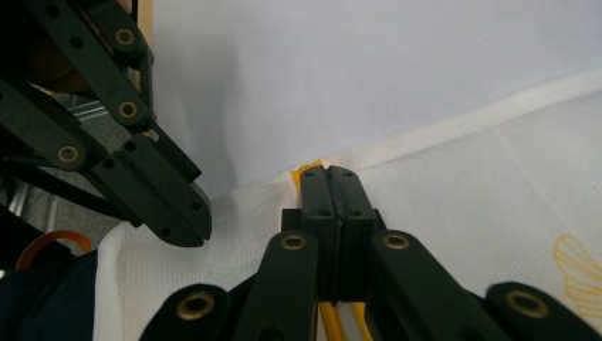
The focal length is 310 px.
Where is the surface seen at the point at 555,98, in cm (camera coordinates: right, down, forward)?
(10.1, -2.8, 12.2)

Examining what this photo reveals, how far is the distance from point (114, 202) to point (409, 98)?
0.12m

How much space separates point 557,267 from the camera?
0.308 ft

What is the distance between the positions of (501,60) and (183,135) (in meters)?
0.15

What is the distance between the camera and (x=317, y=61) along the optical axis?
0.16 m

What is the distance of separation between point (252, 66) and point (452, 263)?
5.04 inches

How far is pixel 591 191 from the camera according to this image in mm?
104

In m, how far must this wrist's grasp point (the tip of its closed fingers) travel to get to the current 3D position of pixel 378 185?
0.02

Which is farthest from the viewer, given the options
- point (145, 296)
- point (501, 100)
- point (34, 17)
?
point (501, 100)

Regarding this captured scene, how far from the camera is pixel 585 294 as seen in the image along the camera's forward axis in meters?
0.09

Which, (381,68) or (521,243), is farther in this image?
(381,68)

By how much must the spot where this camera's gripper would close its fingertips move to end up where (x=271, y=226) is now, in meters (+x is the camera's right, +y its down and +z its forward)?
(-0.019, 0.014, 0.003)

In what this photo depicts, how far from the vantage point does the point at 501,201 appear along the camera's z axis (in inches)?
4.20

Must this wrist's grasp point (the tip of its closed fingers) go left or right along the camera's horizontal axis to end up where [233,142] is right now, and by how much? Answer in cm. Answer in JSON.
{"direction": "left", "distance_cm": 3.9}

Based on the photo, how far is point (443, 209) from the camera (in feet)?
0.35

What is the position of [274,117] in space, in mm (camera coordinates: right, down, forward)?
(-12, -24, 142)

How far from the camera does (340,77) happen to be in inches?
5.87

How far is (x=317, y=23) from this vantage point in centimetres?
17.1

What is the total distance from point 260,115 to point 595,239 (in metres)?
0.13

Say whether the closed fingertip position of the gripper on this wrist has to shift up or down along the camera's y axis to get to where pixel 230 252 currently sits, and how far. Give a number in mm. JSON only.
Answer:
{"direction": "down", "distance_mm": 23}

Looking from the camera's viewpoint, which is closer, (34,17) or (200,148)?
(34,17)

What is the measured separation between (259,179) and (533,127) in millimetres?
109

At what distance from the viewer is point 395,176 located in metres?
0.12

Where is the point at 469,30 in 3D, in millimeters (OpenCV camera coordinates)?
(84, -70, 153)

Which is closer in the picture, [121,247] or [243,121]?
[121,247]

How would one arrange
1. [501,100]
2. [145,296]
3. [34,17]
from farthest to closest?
[501,100] → [145,296] → [34,17]
